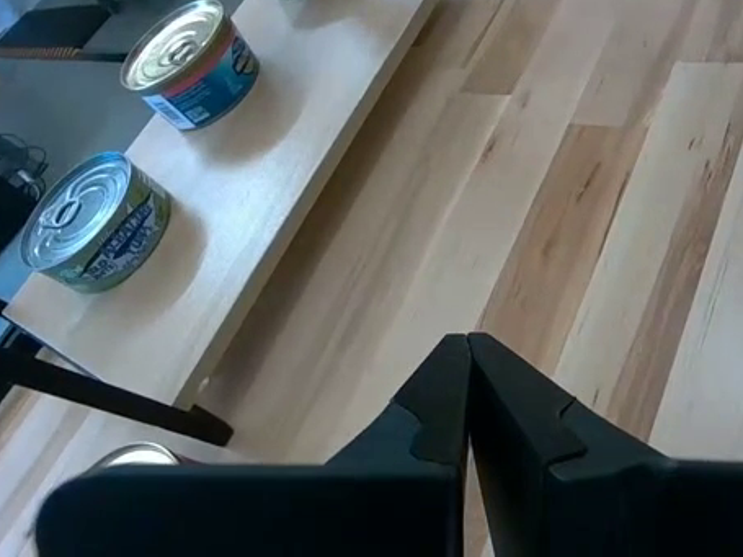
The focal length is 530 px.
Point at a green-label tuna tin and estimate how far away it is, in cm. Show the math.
Position in the image: (98, 221)
Edge pixels: (54, 276), (141, 172)
Size in the image = √((141 - 54)² + (276 - 172)²) = 136 px
Physical size ≈ 7.7 cm
Distance from the camera = focal length × physical size / size in the image = 530 × 7.7 / 136 = 30.0 cm
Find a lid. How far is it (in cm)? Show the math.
Position in the image: (170, 44)
Edge pixels: (122, 83), (220, 7)
Size in the image = √((220 - 122)² + (83 - 7)²) = 124 px
Physical size ≈ 8.4 cm
Distance from the camera = focal length × physical size / size in the image = 530 × 8.4 / 124 = 35.9 cm
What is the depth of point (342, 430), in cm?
25.8
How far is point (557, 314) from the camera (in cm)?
24.4
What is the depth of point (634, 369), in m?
0.218
